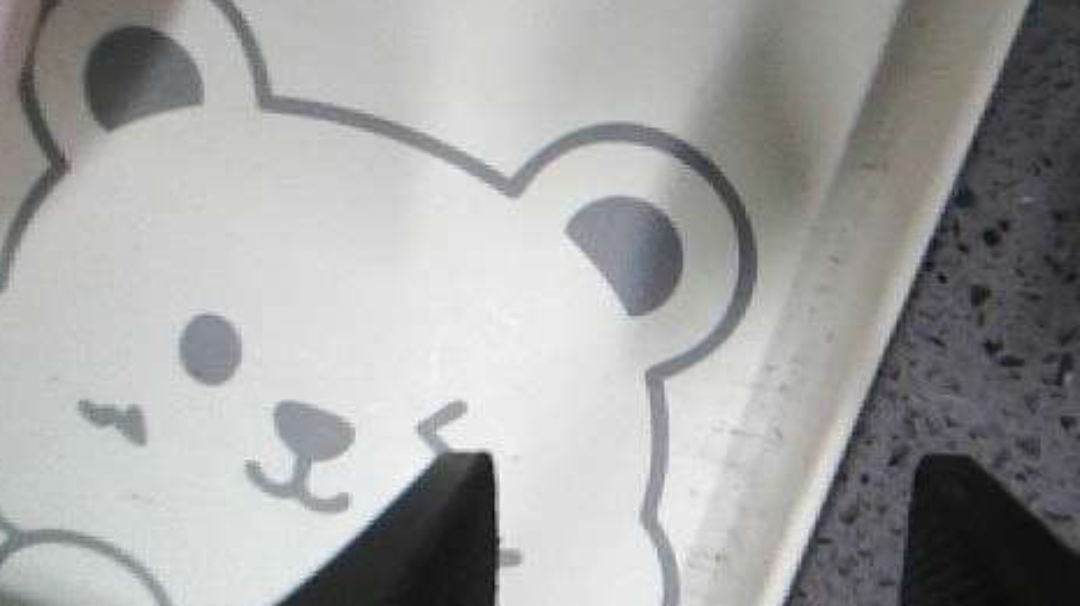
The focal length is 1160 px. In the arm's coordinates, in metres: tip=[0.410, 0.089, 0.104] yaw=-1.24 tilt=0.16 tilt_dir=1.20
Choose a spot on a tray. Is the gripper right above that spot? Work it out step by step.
Tray: at (442, 119)
Going straight down, the gripper lands at: (740, 395)
Gap right in the picture ≈ -0.041 m
Gap up in the picture ≈ 0.036 m
Picture right, in the arm's axes = (cos(yaw), sin(yaw)) = (cos(-1.24), sin(-1.24)) = (0.325, -0.946)
Picture up, in the arm's axes = (-sin(yaw), cos(yaw)) = (0.946, 0.325)
Move = gap right * picture right + gap up * picture up = -0.041 * (0.325, -0.946) + 0.036 * (0.946, 0.325) = (0.021, 0.050) m
Target = tip + move = (0.410, 0.089) + (0.021, 0.050) = (0.431, 0.139) m
Distance to move = sqrt(0.021^2 + 0.050^2) = 0.054 m
Lined up (within 0.02 m)? 0.054 >= 0.02, so no
